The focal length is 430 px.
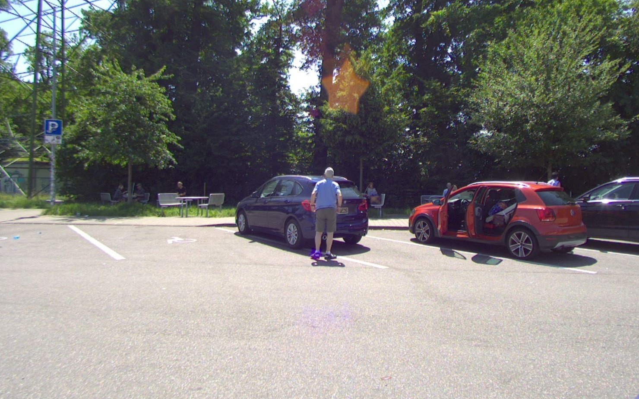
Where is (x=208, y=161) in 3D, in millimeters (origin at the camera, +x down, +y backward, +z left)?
(-2310, -26485, 6909)

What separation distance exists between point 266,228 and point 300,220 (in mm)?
1710

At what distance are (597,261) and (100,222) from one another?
44.4 ft

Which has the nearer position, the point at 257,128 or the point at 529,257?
the point at 529,257

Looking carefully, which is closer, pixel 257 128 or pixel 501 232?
pixel 501 232

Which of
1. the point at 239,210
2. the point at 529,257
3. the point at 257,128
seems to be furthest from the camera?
the point at 257,128

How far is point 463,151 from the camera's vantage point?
23.9 metres

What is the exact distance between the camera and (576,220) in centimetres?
835

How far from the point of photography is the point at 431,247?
9.54 metres

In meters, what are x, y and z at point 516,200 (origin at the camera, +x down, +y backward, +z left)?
(0.02, -8.95, -4.07)

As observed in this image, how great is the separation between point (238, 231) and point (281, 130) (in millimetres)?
16326

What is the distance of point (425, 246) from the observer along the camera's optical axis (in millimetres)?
9731

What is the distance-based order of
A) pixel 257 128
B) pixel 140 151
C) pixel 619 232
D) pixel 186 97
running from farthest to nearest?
pixel 257 128 → pixel 186 97 → pixel 140 151 → pixel 619 232

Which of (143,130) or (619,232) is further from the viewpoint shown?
(143,130)

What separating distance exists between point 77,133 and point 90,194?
4.24 meters

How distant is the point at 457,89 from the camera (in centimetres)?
2632

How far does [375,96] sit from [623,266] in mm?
12269

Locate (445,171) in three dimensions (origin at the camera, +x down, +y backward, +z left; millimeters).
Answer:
(-1617, -25096, -7361)

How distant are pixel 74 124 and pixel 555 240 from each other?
104 ft

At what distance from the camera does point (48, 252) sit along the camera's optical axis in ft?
27.8

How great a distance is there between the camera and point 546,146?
17.4 m

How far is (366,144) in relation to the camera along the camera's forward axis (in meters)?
18.6

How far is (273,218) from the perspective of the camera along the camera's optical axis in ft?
32.9
